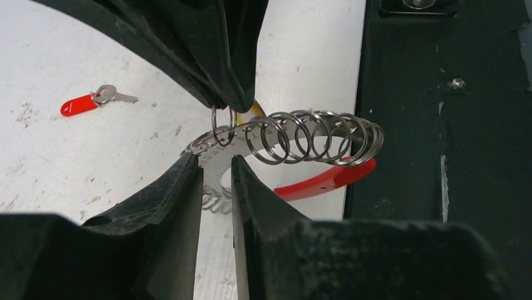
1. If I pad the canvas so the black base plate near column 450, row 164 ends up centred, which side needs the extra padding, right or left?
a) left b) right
b
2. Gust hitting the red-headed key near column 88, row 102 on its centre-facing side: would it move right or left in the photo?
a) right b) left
b
